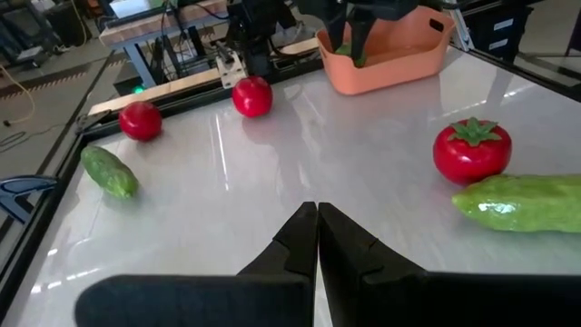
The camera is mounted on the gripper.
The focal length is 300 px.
<question>If a reach ended at the cucumber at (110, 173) instead of the red tomato at (251, 91), which way must the arm go to fix it, left or right?</question>
<answer>Right.</answer>
<question>Would moving the cucumber rightward in the camera view bring it horizontally closer to the red tomato at (251, 91)?</question>
<answer>Yes.</answer>
<question>Starting a slow upward pan at the bottom of the picture, which would a viewer see before the other: the red tomato at (251, 91) or the cucumber?</question>
<answer>The cucumber.</answer>
